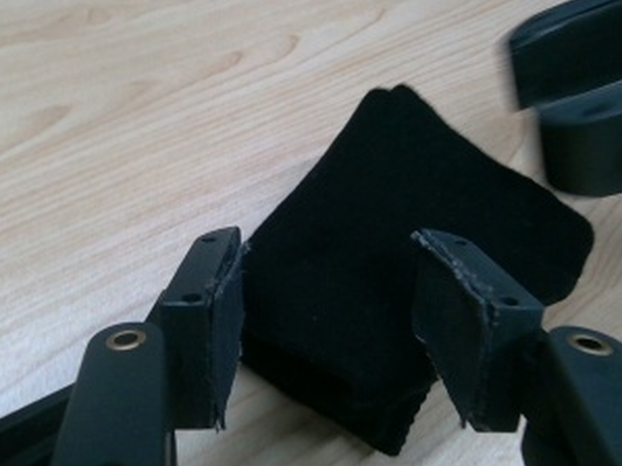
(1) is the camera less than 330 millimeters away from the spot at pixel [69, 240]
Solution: Yep
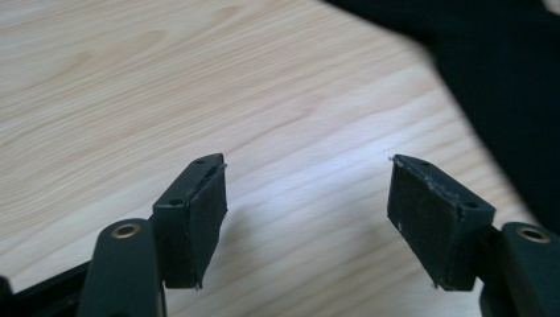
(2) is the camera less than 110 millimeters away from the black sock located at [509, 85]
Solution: Nope
